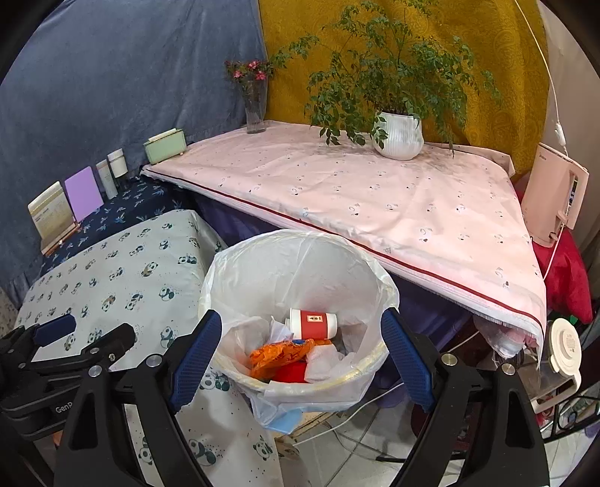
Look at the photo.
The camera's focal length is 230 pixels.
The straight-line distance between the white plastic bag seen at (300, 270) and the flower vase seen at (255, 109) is 0.983 m.
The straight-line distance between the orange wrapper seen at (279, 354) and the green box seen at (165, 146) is 0.959 m.
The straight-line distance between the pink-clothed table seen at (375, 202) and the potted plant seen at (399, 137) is 0.291 m.
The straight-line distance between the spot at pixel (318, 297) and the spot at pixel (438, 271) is 0.234 m.
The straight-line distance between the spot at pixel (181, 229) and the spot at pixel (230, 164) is 0.305 m.
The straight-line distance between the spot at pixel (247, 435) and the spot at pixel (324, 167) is 0.558 m.
